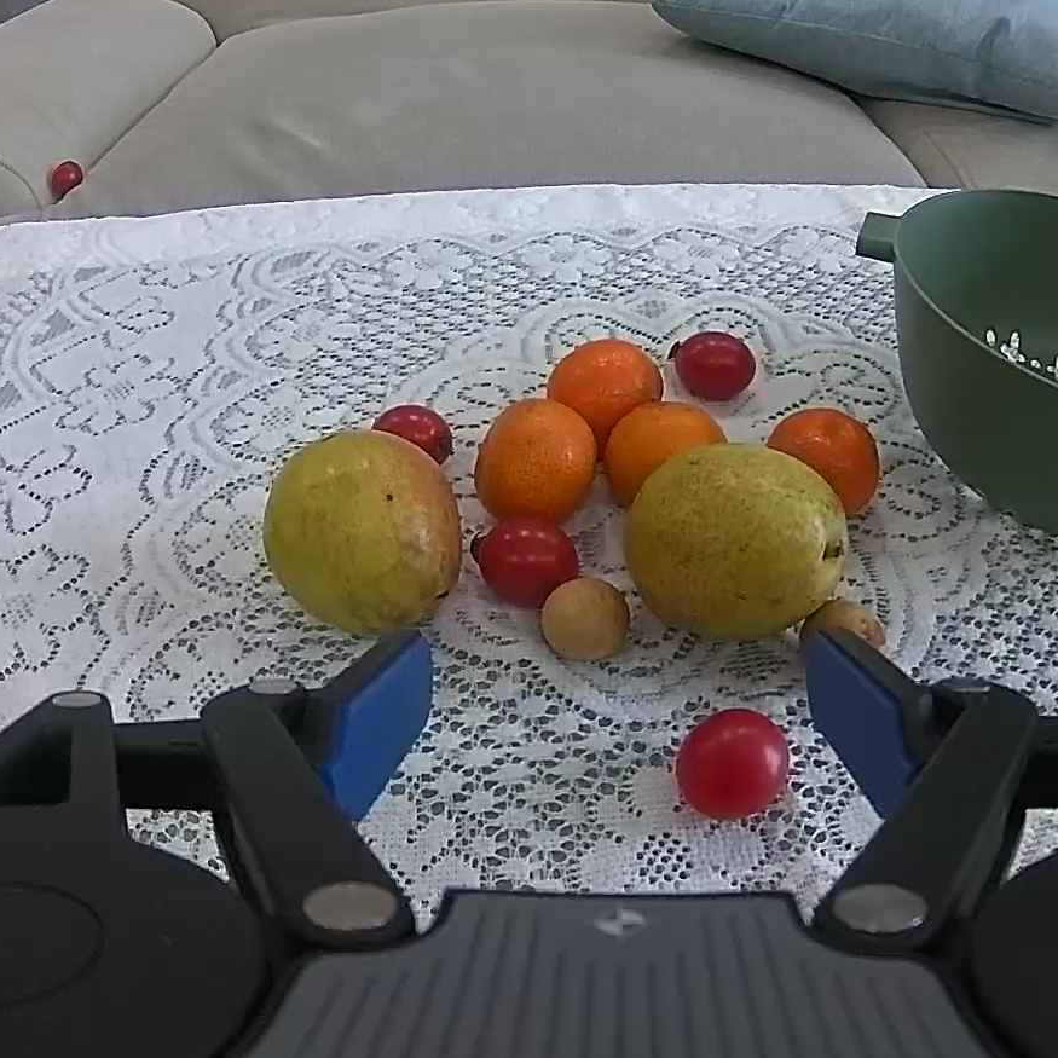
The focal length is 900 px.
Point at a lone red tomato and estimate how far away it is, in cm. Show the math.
Location: (732, 763)
Edge pixels: (672, 765), (790, 765)
Size in the image = 790 − 672 = 118 px
Actual size ≈ 3.2 cm
Depth = focal length × actual size / size in the image = 900 × 3.2 / 118 = 24.4 cm
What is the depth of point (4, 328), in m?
0.434
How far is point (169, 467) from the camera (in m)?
0.346
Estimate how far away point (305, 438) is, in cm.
36.6
